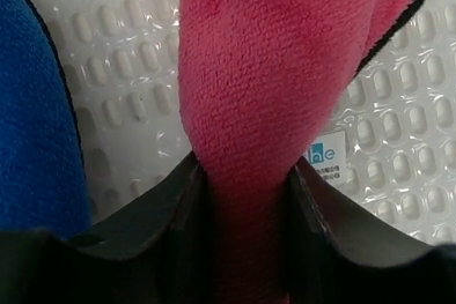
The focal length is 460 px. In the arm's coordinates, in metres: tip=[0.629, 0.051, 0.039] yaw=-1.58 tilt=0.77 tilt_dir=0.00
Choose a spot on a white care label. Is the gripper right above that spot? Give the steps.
White care label: at (326, 153)
Going straight down, the gripper lands at: (245, 154)
Gap right in the picture ≈ 0.029 m
Gap up in the picture ≈ -0.004 m
Picture right, in the arm's axes = (cos(yaw), sin(yaw)) = (cos(-1.58), sin(-1.58)) = (-0.009, -1.000)
Picture up, in the arm's axes = (-sin(yaw), cos(yaw)) = (1.000, -0.009)
Move = gap right · picture right + gap up · picture up = 0.029 · (-0.009, -1.000) + (-0.004) · (1.000, -0.009) = (-0.004, -0.029) m
Goal = tip + move = (0.629, 0.051) + (-0.004, -0.029) = (0.625, 0.022) m
Length of the move = √((-0.004)² + (-0.029)²) = 0.029 m
Lined up (within 0.02 m)? 0.029 ≥ 0.02, so no
